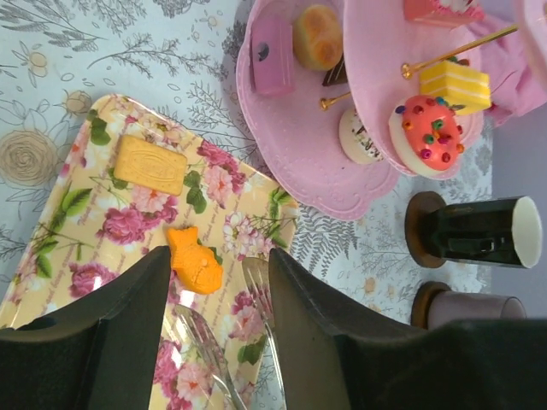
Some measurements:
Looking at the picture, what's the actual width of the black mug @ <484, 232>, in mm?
About 73 millimeters, judging by the image.
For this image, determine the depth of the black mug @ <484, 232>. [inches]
Roughly 16.5 inches.
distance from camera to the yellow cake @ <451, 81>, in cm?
Depth: 31.4 centimeters.
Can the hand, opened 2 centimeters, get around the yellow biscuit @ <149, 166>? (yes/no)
No.
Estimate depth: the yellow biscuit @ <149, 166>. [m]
Its depth is about 0.286 meters.
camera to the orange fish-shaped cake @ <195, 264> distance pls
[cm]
Estimated at 29.0 centimeters.
